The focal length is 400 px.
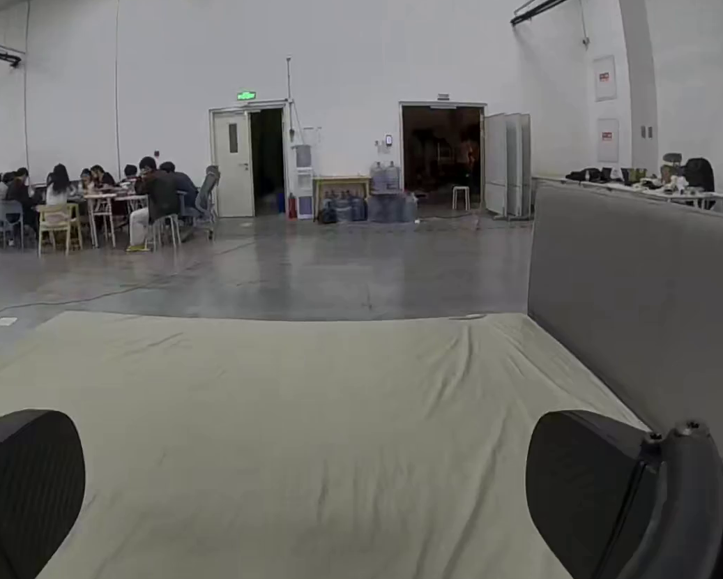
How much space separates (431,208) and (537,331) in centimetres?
654.7

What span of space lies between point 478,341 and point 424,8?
7022mm

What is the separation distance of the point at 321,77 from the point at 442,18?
8.468ft

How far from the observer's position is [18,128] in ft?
18.838

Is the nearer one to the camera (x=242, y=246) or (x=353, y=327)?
(x=353, y=327)

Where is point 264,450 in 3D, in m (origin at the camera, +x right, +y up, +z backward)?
(-0.202, -0.363, -0.827)

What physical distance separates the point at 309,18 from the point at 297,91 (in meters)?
1.392

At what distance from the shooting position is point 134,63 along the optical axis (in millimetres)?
5725

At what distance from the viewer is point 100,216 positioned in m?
4.878

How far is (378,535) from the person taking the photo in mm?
622

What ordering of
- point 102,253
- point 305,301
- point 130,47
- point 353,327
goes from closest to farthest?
point 353,327 < point 305,301 < point 102,253 < point 130,47

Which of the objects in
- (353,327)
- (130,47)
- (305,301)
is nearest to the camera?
(353,327)

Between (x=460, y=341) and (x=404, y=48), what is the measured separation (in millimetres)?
6613

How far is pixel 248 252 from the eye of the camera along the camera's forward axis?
4.715 metres

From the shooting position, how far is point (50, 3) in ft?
16.093

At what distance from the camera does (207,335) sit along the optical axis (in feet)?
4.452

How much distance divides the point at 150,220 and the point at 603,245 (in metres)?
4.735

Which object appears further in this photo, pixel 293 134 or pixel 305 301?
pixel 293 134

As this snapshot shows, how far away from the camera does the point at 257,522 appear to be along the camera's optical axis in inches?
24.86

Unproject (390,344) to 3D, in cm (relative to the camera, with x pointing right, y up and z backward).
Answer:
(9.7, -18.4, -133.1)

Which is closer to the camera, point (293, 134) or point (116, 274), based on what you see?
point (116, 274)

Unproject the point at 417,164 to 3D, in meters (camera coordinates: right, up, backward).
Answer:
(1.102, 2.328, -7.258)

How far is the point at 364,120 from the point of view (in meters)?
6.596
